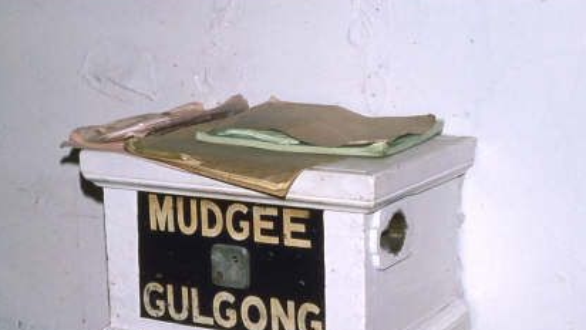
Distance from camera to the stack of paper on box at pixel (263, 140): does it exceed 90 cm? Yes.
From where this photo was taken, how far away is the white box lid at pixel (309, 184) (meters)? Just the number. 1.687
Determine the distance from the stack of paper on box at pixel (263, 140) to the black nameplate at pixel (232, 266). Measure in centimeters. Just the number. 15.8
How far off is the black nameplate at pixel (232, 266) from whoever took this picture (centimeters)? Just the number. 179.2
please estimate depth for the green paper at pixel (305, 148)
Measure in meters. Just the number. 1.769
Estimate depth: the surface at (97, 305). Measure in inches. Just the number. 88.3
